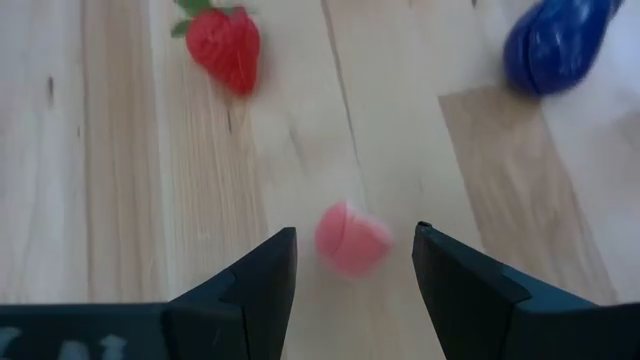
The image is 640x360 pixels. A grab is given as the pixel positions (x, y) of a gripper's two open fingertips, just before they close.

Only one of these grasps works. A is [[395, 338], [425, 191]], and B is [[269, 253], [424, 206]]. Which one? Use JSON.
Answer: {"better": "B", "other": "misses"}

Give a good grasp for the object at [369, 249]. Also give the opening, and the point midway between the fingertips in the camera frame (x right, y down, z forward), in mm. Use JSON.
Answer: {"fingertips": [[304, 200], [400, 282]], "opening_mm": 49, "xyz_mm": [11, 22, 127]}

